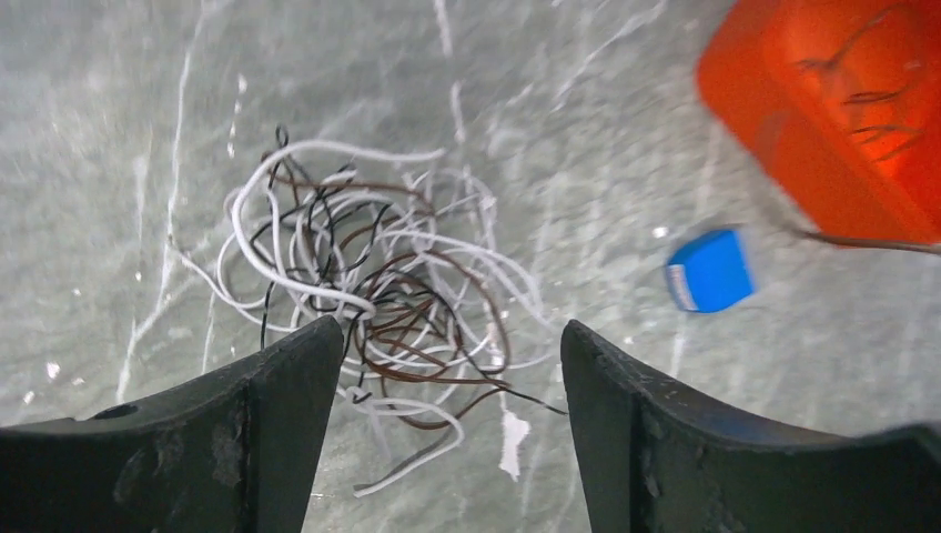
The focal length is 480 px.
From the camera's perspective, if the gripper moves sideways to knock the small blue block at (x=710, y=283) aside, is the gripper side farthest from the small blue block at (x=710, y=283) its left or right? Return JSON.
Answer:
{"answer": "left"}
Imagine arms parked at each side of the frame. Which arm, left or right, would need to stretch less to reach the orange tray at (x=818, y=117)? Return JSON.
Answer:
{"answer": "right"}
